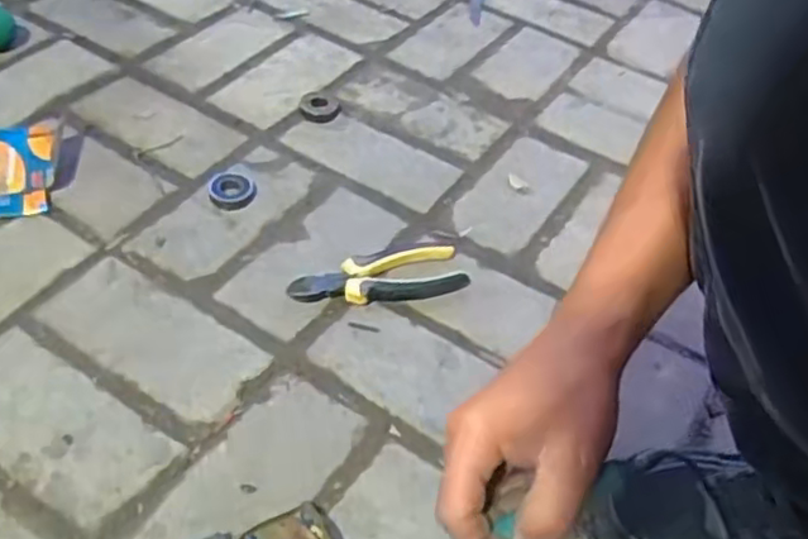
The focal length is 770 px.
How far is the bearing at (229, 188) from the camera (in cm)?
73.8
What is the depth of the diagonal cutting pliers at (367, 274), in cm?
68.4
